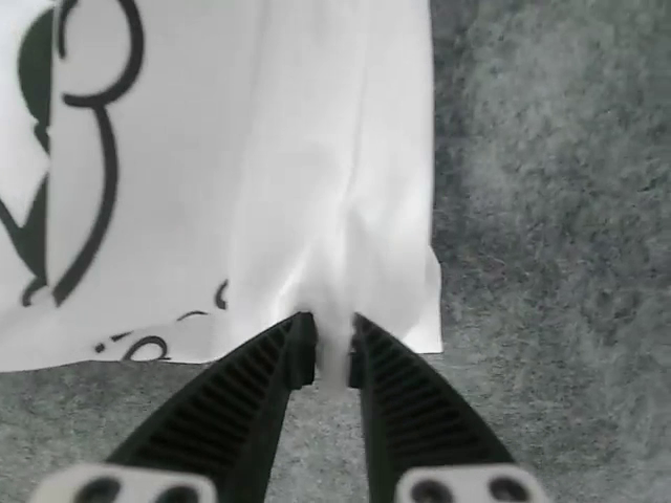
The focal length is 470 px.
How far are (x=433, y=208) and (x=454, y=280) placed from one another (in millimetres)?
29

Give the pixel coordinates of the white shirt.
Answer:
(263, 188)

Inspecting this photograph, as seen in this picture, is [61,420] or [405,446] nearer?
[405,446]

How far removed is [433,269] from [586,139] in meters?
0.059

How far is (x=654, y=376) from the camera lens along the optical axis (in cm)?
18.1

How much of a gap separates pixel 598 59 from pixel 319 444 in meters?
0.173

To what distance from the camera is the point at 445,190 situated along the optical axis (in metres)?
0.146

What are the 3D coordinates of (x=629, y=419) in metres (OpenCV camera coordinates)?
(0.115, 0.068, 0.191)

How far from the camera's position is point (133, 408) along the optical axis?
19.4 centimetres

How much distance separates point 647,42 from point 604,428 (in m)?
0.147

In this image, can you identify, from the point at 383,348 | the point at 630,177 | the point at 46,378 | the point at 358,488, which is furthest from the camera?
the point at 358,488

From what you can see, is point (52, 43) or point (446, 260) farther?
point (446, 260)

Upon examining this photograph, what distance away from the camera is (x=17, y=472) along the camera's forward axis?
20.4 cm

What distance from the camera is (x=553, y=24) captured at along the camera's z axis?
0.125 meters

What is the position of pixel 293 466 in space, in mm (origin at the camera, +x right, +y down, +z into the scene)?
(-23, 95, 209)

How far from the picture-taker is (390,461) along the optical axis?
8.3 centimetres

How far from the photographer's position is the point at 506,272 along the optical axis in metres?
0.160

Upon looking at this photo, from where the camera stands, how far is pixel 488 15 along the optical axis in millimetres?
124
